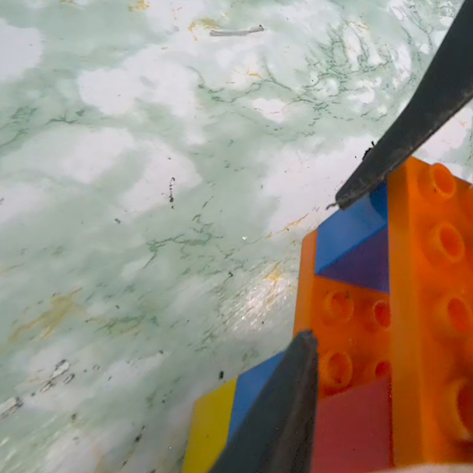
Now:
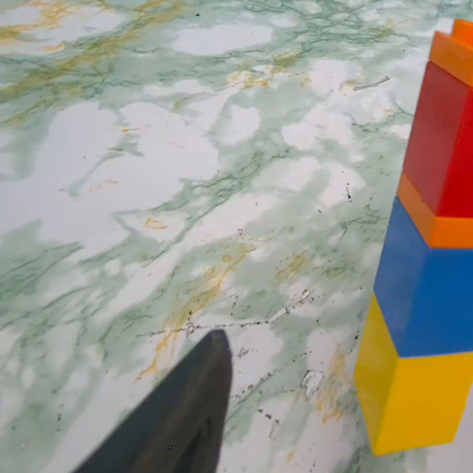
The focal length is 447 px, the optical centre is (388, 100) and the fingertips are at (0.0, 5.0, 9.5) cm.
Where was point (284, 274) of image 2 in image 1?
[29, 331]
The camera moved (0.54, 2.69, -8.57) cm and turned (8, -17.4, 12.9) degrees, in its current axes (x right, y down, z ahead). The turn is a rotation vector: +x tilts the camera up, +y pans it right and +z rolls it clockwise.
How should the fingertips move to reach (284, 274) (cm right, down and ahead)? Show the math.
Match in image 1: (29, 331)
Lens distortion: small
With the camera's turn undone = (29, 331) rotated by (-8, 17.4, -12.9) degrees = (250, 428)
Disparity in y = 428 - 274 = 154 px
Pixels from centre = 428 - 100 = 328 px
Depth = (focal length * move down - pixels from centre * move ahead) / disparity = (447 * 2.69 - 328 * (-8.57)) / 154 = (1202.43 - (-2810.96)) / 154 = 4013.39 / 154 = 26.1 cm
Right of the camera ≈ -6.1 cm
Down from the camera ≈ 9.5 cm
From the fingertips = (right, down, depth) - fingertips = (-6.1, 9.5, 26.1) - (0.0, 5.0, 9.5) = (-6.1, 4.5, 16.6) cm
Would the fingertips close on that exact spot? no
